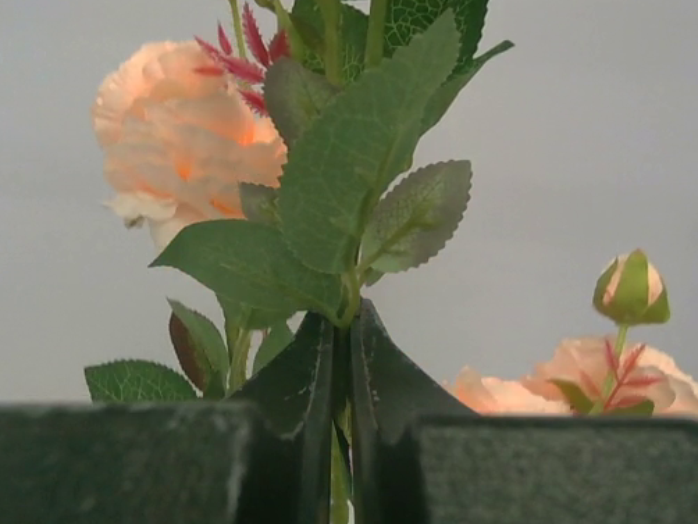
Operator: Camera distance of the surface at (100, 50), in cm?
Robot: 47.8 cm.
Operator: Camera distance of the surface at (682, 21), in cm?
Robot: 44.2 cm.
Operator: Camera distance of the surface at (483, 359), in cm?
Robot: 59.1 cm.
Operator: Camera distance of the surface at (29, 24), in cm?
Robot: 47.1 cm.
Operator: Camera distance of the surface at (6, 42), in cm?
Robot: 47.8 cm.
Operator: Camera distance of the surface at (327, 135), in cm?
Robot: 10.3 cm.
